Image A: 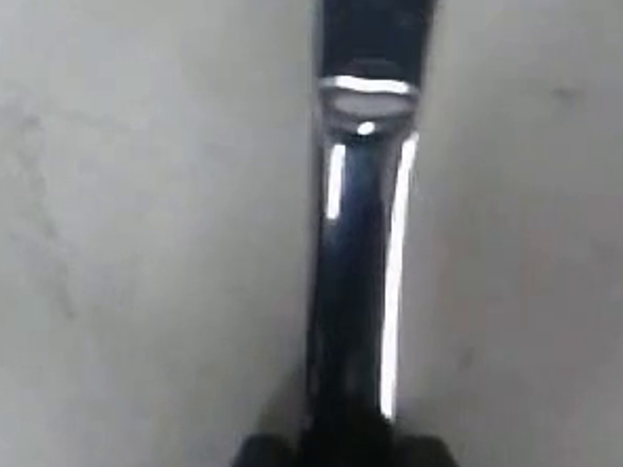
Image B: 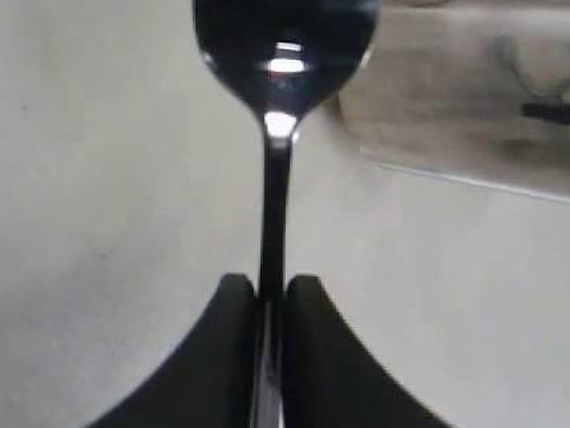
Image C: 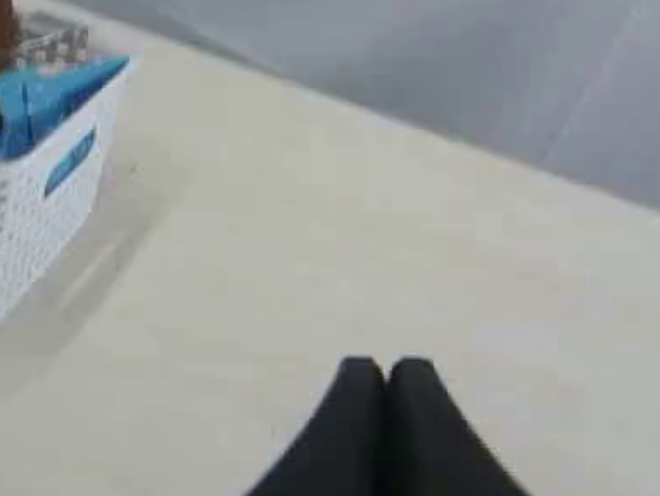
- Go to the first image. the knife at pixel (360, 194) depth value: 4.3 inches
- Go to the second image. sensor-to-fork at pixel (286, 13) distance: 3.8 inches
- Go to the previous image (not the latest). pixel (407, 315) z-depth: 10.8 inches
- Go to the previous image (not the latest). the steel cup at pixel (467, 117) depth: 6.7 inches
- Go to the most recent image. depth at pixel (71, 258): 16.7 inches
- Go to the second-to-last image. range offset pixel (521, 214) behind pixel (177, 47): 9.1 inches
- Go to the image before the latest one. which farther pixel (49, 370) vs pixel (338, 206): pixel (338, 206)
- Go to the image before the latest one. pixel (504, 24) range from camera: 6.3 inches
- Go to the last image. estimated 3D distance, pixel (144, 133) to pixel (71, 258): 5.3 inches
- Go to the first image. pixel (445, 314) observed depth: 4.5 inches
